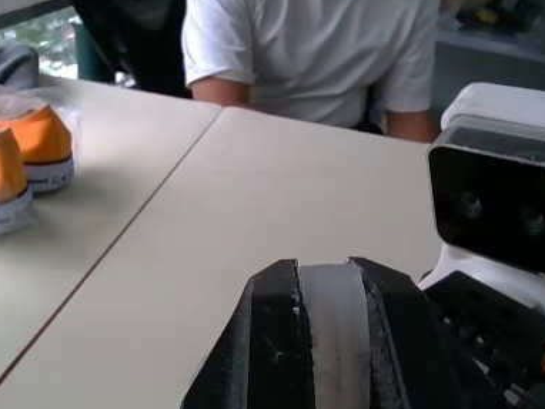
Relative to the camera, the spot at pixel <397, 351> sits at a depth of seven centimetres.
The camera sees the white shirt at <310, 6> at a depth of ninety-six centimetres.
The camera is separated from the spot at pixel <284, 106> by one hundred six centimetres.
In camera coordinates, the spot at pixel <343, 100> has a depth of one hundred eight centimetres.
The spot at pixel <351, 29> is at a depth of one hundred centimetres.
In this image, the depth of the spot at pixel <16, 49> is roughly sixty-seven centimetres.
